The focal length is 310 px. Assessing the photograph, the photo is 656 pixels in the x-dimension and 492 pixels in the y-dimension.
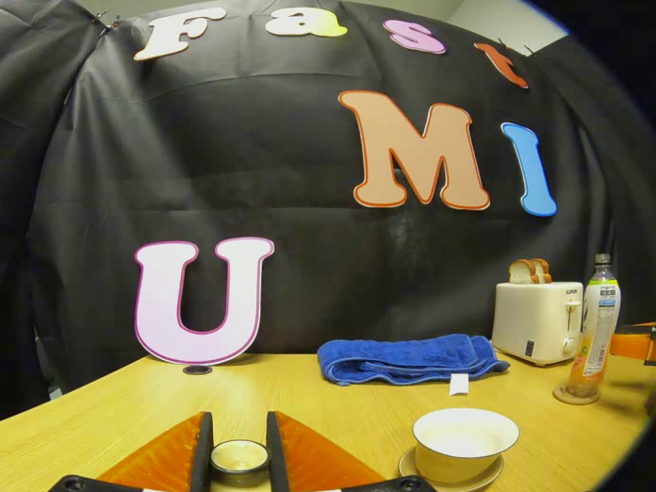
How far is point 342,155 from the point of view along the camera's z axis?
634mm

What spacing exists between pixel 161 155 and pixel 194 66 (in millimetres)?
319

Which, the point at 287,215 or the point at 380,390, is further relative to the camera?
the point at 287,215

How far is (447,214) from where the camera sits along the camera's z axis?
643 mm

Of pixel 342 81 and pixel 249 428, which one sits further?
pixel 342 81

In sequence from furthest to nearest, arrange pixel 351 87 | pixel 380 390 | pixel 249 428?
pixel 351 87 > pixel 380 390 > pixel 249 428

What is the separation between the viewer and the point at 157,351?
19.85 inches

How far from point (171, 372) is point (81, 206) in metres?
0.482

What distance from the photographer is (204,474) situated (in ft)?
0.235

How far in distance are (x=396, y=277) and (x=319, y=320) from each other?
197 millimetres

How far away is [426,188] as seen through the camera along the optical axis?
0.632 m

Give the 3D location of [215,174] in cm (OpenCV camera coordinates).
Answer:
(-24.0, -18.5, 62.1)

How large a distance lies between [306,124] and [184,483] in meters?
0.695

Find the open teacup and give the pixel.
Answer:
(464, 443)

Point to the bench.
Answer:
[128,413]

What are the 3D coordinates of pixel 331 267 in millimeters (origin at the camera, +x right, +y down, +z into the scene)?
(7, 50, 637)

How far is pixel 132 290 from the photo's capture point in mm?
541

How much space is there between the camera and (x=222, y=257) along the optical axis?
0.609 meters

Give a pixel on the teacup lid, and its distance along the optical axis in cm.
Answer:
[239,483], 7.9 cm

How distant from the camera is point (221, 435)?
252 mm
